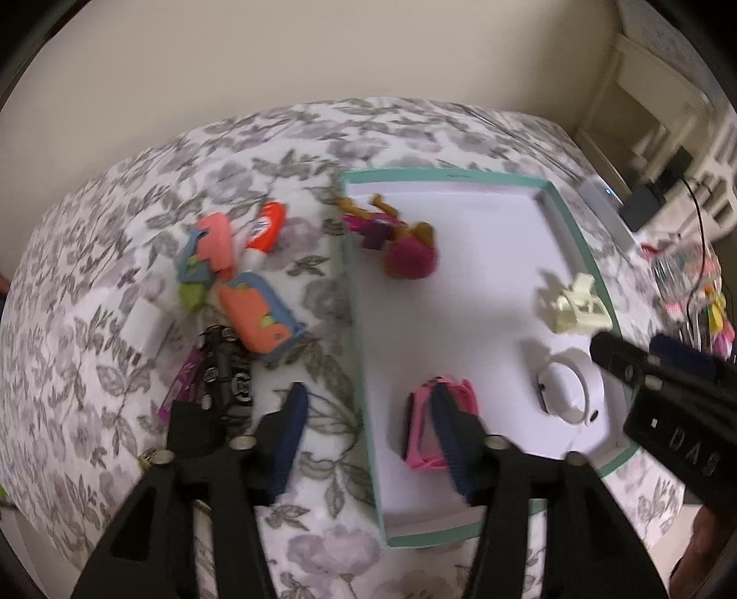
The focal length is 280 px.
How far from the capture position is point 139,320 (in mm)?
184

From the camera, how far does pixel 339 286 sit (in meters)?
0.224

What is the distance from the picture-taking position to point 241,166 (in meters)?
0.280

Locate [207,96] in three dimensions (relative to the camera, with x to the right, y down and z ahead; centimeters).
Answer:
(-26.5, -36.3, 30.5)

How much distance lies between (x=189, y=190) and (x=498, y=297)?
35.6cm

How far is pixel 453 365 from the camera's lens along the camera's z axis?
19.7 centimetres

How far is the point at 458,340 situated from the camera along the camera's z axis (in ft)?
0.670

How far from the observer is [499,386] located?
19.0cm

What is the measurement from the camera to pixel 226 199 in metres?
0.262

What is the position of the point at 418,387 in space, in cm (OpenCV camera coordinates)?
(3.6, 5.0, 19.1)

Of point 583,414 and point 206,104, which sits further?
point 206,104

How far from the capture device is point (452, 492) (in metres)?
0.163

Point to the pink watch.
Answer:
(438, 422)

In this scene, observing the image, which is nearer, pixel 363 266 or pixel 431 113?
pixel 363 266

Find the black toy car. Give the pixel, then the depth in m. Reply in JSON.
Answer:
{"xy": [228, 376], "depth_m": 0.164}

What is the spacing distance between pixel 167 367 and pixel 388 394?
0.608ft

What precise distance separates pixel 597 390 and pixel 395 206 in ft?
0.756

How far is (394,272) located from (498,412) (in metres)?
0.132

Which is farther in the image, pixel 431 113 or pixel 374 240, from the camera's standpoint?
pixel 431 113
